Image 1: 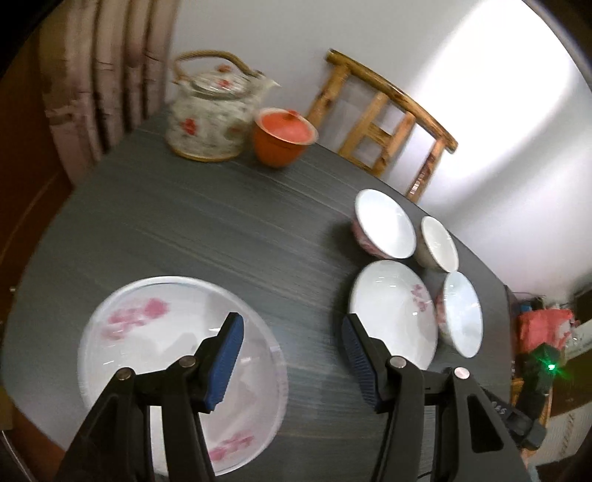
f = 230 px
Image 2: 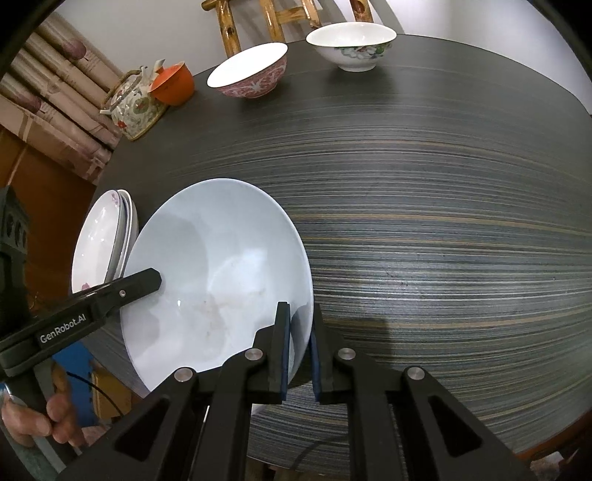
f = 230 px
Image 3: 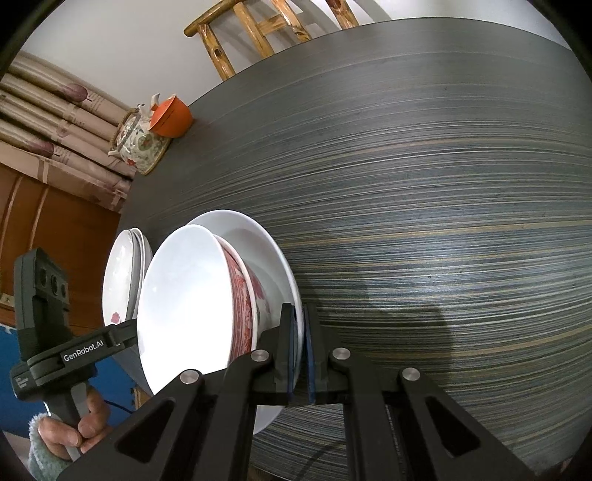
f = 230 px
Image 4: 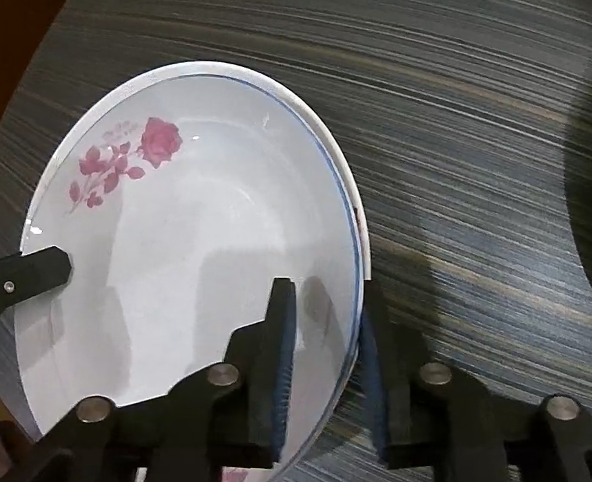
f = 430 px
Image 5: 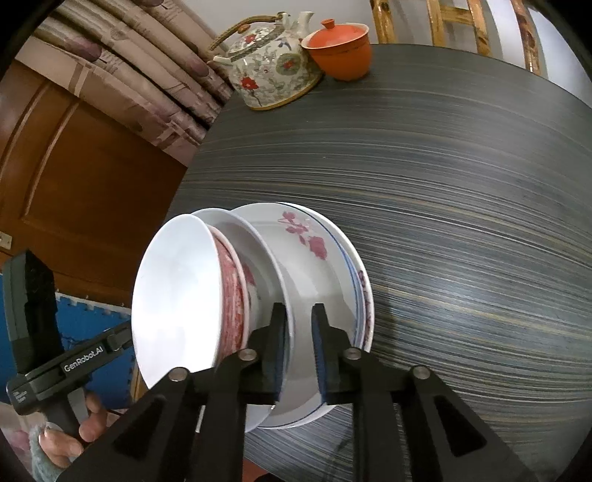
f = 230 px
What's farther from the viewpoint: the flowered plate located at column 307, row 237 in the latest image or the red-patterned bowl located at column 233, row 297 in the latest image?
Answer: the flowered plate
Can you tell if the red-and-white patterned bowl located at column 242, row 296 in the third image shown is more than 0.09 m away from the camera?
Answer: yes
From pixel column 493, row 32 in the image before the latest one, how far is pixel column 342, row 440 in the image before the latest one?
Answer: approximately 0.191 m
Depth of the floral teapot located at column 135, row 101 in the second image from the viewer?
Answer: approximately 0.281 m
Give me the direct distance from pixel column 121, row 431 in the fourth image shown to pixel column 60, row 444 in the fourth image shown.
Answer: approximately 0.013 m
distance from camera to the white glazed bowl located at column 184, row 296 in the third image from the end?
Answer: approximately 0.153 m
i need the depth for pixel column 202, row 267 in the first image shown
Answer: approximately 0.227 m
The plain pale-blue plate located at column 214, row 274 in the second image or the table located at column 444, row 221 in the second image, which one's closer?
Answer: the table
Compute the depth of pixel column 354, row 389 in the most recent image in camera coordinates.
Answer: approximately 0.066 m
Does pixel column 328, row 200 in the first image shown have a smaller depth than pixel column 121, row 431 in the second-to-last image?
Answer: no
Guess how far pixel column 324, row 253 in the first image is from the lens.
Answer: approximately 0.298 m
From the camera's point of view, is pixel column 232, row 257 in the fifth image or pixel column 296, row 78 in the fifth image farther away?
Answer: pixel column 296, row 78 in the fifth image
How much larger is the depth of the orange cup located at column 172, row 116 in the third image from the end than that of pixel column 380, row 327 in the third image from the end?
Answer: approximately 0.188 m
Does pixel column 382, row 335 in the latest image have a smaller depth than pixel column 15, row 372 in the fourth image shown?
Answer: yes
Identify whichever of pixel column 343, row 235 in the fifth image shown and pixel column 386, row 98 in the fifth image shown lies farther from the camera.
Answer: pixel column 386, row 98 in the fifth image shown
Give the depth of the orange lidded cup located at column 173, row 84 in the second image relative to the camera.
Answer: approximately 0.273 m
